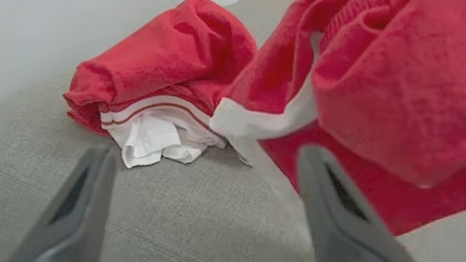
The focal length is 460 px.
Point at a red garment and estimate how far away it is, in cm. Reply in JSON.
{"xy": [167, 70], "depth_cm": 40.0}
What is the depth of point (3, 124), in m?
0.459
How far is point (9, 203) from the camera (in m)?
0.400
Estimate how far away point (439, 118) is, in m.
0.167
